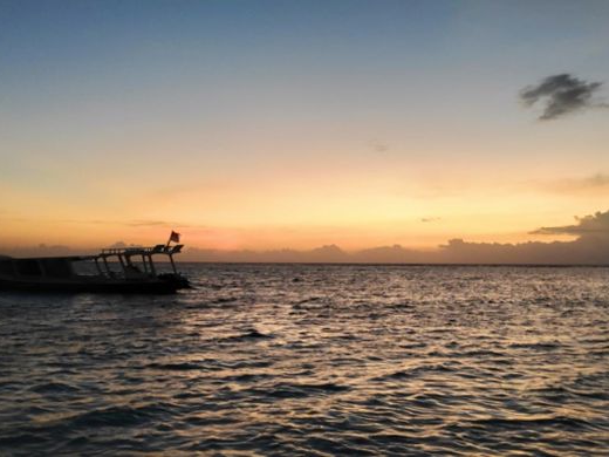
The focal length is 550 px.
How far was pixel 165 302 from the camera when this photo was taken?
47.0 m

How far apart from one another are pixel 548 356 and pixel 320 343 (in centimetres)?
972

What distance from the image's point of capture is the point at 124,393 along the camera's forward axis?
1496cm

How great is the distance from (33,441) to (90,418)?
1620 millimetres

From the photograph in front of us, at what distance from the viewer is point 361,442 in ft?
35.2

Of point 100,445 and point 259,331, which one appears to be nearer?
point 100,445

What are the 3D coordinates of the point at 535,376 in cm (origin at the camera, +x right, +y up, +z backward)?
(744, -477, -1709)

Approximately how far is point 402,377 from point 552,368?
575 cm

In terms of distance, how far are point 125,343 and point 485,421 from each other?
679 inches

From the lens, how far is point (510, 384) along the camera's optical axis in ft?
52.3

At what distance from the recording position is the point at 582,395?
571 inches

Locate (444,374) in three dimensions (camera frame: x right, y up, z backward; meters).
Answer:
(4.62, -4.81, -17.69)

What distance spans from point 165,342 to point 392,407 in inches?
571

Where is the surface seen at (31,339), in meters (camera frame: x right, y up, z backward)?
(-12.39, -5.05, -25.60)

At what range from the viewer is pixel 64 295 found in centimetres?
5320

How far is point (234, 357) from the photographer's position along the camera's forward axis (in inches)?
829

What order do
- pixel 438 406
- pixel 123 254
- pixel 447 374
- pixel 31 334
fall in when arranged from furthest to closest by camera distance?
pixel 123 254 → pixel 31 334 → pixel 447 374 → pixel 438 406

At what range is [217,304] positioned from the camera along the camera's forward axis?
49278mm

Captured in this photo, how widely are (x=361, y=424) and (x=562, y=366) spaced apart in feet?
35.1

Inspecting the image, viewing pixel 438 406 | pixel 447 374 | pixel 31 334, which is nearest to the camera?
pixel 438 406

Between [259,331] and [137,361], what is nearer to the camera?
[137,361]

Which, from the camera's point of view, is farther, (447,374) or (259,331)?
(259,331)

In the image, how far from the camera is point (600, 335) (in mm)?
27860
